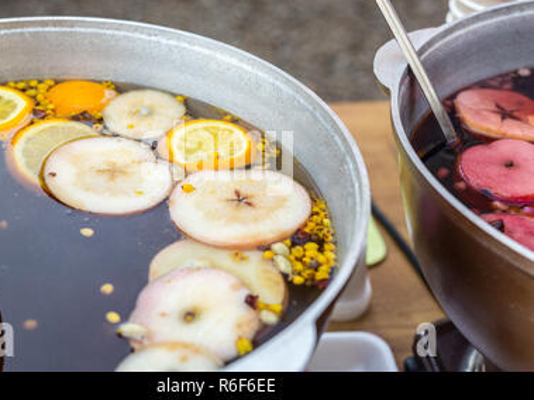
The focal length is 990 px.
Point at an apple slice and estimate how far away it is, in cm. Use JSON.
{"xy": [226, 262], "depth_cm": 55.0}
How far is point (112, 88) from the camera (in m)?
0.655
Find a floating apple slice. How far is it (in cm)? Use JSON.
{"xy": [238, 207], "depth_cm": 57.6}
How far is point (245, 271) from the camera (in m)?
0.547
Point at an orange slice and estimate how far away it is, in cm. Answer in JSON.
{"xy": [207, 145], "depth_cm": 62.0}
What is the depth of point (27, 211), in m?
0.580
